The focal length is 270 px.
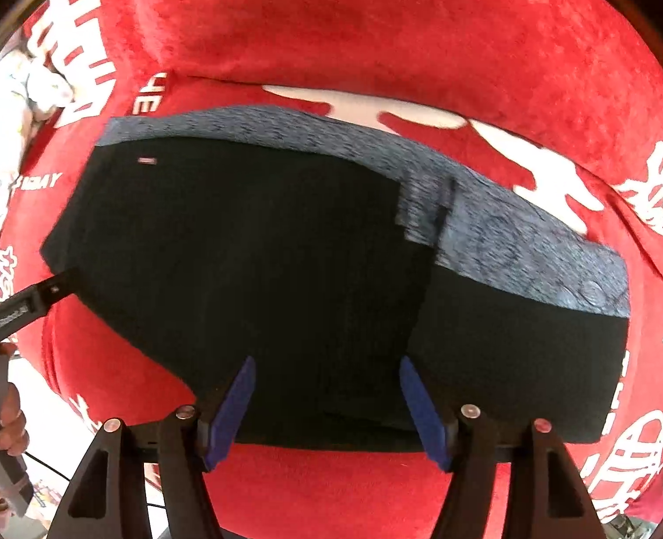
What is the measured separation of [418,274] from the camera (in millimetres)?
140

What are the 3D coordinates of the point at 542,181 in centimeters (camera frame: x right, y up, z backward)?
(19.7, 8.7, -18.6)

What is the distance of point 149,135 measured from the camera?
17.7 centimetres

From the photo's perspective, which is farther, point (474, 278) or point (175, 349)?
point (175, 349)

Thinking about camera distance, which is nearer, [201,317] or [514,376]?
[514,376]

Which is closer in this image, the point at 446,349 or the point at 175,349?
the point at 446,349

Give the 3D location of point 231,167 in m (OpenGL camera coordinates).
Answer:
(-0.068, 0.072, -0.170)

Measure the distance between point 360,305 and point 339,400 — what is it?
54 millimetres

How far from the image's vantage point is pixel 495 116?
0.538 ft

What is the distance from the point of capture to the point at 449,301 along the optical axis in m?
0.13

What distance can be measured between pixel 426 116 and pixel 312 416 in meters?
0.24

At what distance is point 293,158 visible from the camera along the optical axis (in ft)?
0.53

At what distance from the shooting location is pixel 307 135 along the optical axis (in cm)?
15.5

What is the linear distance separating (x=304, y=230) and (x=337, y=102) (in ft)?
0.45

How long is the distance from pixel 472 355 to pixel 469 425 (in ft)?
0.23

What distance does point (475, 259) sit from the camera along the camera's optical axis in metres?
0.13

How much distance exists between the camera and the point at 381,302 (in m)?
0.14

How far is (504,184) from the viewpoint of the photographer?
18.7cm

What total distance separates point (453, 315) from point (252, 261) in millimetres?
118

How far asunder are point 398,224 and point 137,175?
0.704 ft

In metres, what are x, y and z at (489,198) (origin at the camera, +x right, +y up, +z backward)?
(0.094, 0.044, -0.139)
